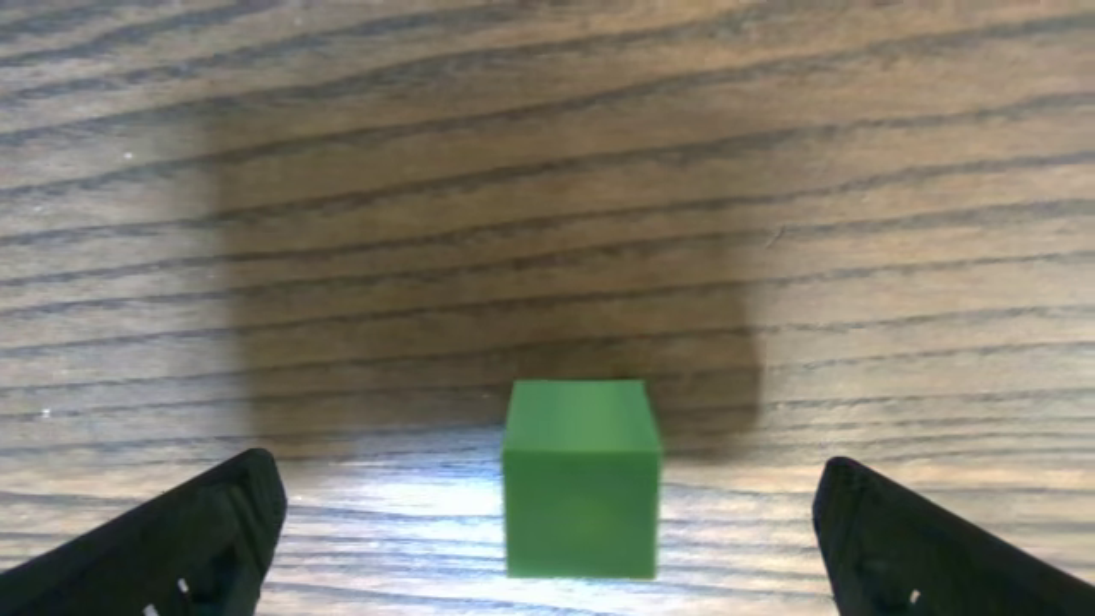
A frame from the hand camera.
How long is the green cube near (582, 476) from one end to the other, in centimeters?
Best guess, 3.5 cm.

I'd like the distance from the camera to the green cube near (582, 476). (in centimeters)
Depth: 8.9 cm.

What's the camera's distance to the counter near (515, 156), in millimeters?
The depth is 103 mm.

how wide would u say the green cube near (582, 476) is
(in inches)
The green cube near (582, 476): about 1.0 in.

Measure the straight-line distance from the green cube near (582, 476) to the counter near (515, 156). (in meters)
Somewhere around 0.058 m.

